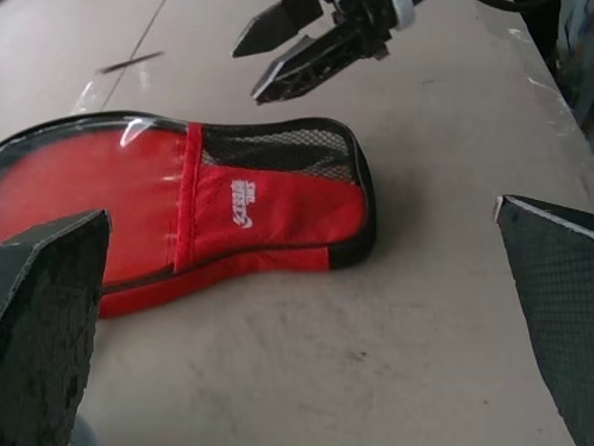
Please tell me the depth of the spot at <591, 292> as seen from the camera.
7.7 centimetres
Please tell me the depth of the spot at <552, 165> as seen from the camera.
39.3 centimetres
Please tell me the depth of the spot at <545, 84> as seen from the camera.
46.1 centimetres
Please tell me the depth of the spot at <227, 154> as seen from the camera.
36.0 centimetres
Please tell me the depth of the spot at <64, 192> as seen from the camera.
34.3 centimetres
Please tell me the depth of the spot at <459, 340> as seen from the camera.
28.6 centimetres
the camera and the spot at <524, 284> less than 16 centimetres apart?
yes
Any idea how far the spot at <524, 284> is from the spot at <552, 165>?
33.0 centimetres
